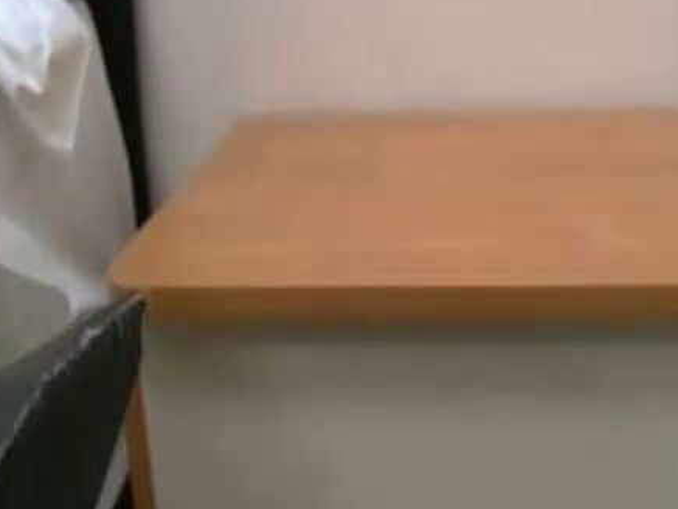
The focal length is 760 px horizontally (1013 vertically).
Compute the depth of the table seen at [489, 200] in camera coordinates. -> 46.5 centimeters
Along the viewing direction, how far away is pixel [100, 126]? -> 57.2 centimeters
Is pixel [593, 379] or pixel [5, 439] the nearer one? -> pixel [5, 439]
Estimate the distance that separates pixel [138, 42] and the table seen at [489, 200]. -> 37.6 centimeters
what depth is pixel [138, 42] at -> 69.8 centimeters
